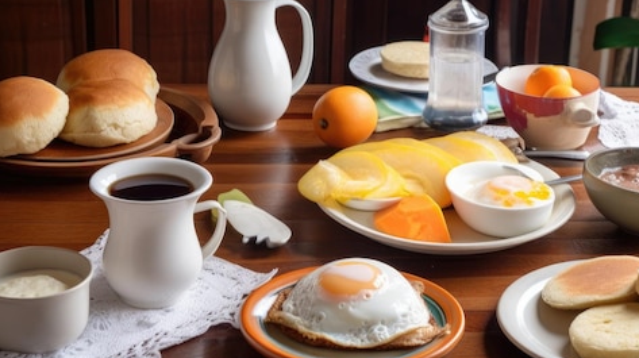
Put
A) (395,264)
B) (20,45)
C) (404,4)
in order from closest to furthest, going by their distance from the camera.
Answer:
1. (395,264)
2. (20,45)
3. (404,4)

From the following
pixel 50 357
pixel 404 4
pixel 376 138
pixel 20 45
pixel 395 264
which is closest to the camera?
pixel 50 357

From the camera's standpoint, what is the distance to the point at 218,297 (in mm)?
1208

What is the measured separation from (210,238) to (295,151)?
39 cm

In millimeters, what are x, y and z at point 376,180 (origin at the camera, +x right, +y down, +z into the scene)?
(73, 2, 1432)

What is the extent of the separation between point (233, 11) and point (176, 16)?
1.02 m

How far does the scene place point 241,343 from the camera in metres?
1.13

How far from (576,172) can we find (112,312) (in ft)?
2.43

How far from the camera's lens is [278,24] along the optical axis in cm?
270

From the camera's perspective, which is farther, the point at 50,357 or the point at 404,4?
the point at 404,4

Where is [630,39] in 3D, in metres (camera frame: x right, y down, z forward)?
(0.85, -0.38, 3.03)

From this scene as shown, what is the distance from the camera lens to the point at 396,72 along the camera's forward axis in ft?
6.35

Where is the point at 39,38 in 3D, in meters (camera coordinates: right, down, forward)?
(-0.67, -0.34, 2.67)

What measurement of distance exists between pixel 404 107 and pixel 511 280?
60 cm

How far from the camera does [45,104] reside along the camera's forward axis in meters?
1.51

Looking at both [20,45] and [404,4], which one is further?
[404,4]

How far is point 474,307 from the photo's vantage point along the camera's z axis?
1211 millimetres

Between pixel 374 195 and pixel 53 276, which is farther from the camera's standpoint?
pixel 374 195

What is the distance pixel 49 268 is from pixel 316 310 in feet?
0.91

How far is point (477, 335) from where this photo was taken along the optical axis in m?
1.15

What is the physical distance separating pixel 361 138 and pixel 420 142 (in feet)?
0.52

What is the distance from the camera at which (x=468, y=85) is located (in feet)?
5.81

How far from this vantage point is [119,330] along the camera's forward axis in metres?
1.14
